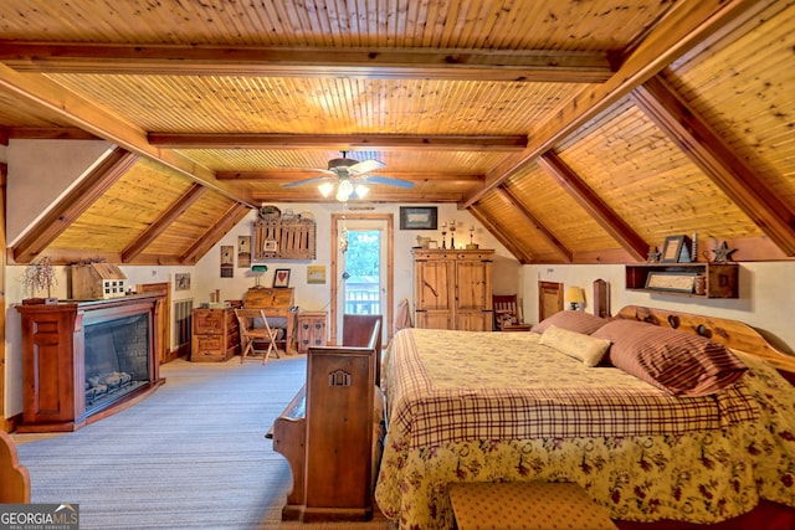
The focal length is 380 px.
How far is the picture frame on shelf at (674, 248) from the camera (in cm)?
291.4
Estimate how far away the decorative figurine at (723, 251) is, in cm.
258.4
